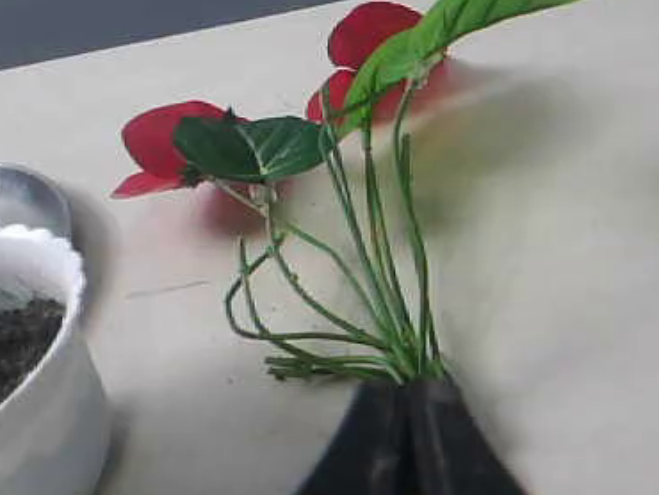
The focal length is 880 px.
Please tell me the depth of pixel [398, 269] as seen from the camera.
15.6 in

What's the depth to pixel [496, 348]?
13.6 in

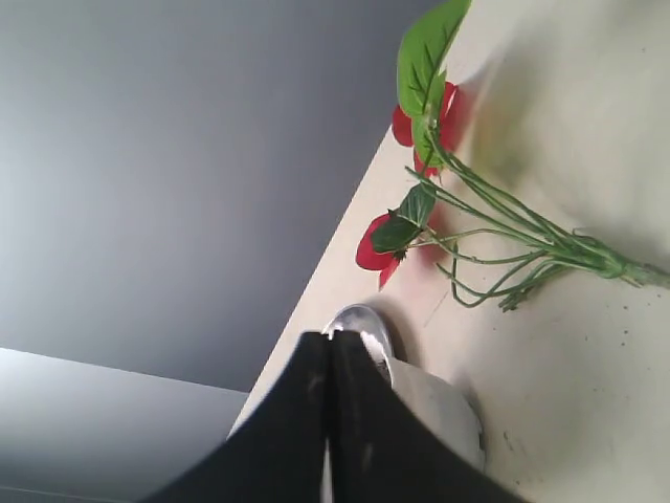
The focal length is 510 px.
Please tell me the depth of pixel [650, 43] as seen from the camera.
12.0 in

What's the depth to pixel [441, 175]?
19.1 in

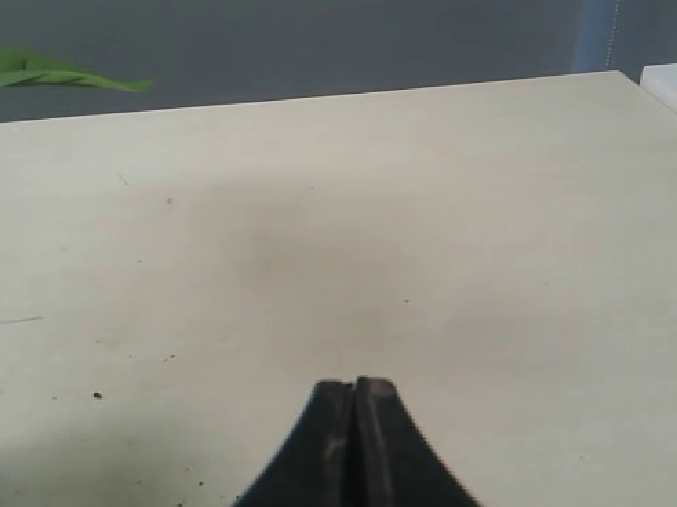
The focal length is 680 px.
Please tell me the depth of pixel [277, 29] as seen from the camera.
36.3 in

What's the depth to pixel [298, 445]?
3.6 in

